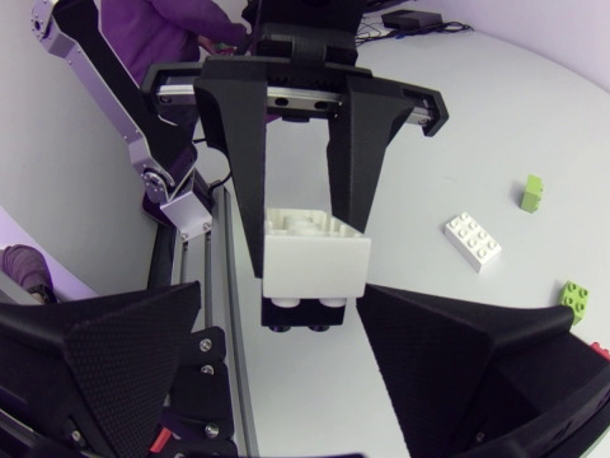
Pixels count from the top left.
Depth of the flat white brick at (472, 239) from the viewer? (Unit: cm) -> Close to 26.3 cm.
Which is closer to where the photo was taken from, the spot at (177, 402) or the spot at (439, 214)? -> It looks like the spot at (177, 402) is nearer.
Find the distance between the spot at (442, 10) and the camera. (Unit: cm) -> It's about 75.3 cm away.
